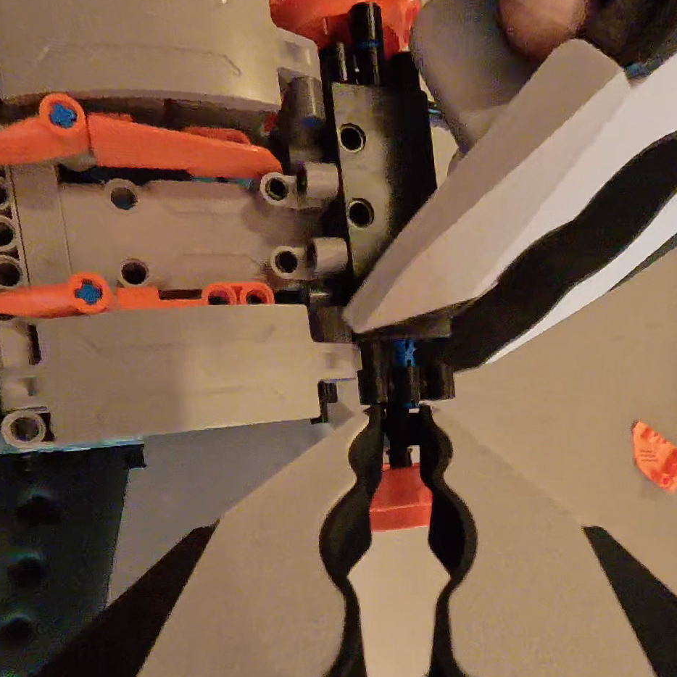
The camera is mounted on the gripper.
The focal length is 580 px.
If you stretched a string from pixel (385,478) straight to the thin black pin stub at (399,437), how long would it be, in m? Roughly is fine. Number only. 0.01
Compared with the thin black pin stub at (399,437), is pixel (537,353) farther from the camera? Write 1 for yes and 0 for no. 1
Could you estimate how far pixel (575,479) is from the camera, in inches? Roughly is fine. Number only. 11
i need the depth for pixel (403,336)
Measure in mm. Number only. 136
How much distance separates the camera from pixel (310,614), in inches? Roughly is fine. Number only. 3
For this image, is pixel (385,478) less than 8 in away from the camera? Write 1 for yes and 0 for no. 1
